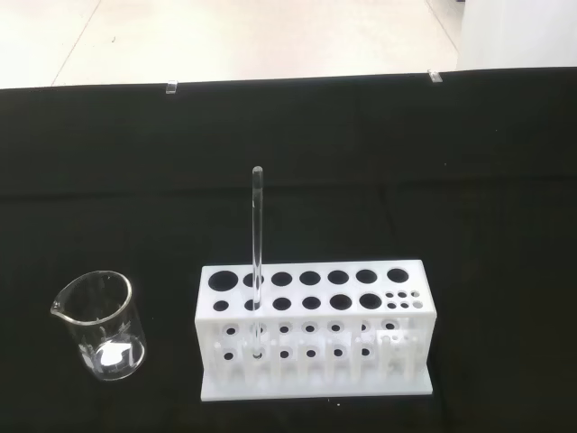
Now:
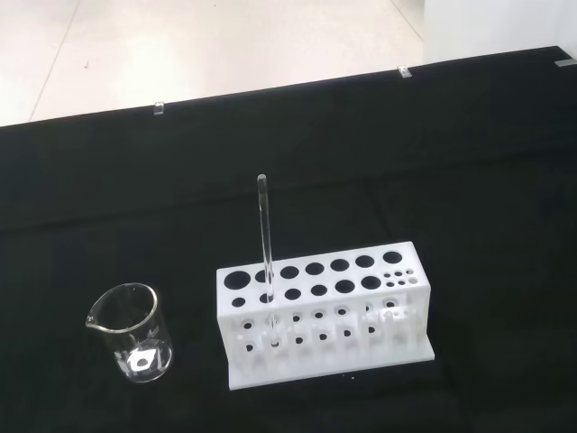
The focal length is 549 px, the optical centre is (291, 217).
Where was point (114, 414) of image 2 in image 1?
[71, 412]
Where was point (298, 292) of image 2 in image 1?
[288, 302]
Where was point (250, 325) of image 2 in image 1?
[233, 330]
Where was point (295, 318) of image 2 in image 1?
[283, 329]
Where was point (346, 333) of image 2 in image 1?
[337, 352]
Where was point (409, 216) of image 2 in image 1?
[422, 231]
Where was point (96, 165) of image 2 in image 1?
[98, 139]
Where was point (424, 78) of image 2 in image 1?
[455, 85]
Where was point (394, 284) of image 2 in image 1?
[396, 306]
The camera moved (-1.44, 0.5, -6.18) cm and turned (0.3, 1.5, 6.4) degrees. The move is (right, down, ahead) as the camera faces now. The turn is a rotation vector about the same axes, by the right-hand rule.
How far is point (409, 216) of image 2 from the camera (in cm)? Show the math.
Same point in image 1: (422, 231)
Lens distortion: small
With the camera's turn undone = (422, 231) rotated by (-0.3, -1.5, -6.4) degrees = (408, 220)
Shift in y = 220 - 216 = 4 px, too small to triangulate
Depth ≈ 80.0 cm
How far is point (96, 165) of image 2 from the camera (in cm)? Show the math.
Same point in image 1: (98, 139)
Lens distortion: small
With the camera's turn undone = (98, 139) rotated by (-0.3, -1.5, -6.4) degrees = (74, 164)
Shift in x = 74 - 96 = -22 px
Pixels from centre = 74 - 291 = -217 px
Depth = (focal length · move right - pixels from centre · move ahead) / shift = (549 · (-1.44) - (-217) · (-6.18)) / (-22) = (-790.56 - 1341.06) / (-22) = -2131.62 / (-22) = 96.9 cm
